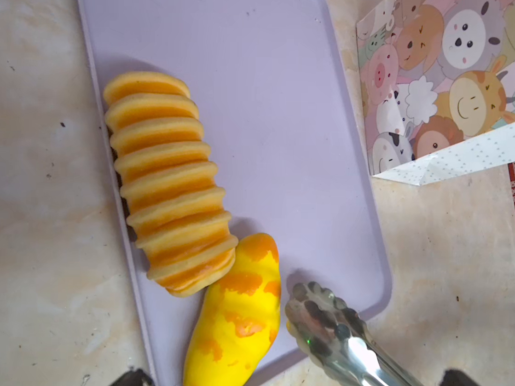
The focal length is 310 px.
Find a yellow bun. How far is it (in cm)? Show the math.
Pixel: (234, 326)
Edge pixels: (200, 315), (275, 339)
Apparent size = √((275 − 200)² + (339 − 315)²) = 79 px
Actual size ≈ 5.8 cm
Distance from the camera = focal length × actual size ÷ apparent size = 310 × 5.8 ÷ 79 = 22.8 cm
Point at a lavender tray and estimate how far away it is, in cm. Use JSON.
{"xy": [250, 60], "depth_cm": 30.8}
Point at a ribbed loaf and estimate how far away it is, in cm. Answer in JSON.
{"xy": [170, 184], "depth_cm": 20.3}
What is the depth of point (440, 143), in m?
0.331
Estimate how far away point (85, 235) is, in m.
0.205
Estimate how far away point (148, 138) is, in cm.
20.2
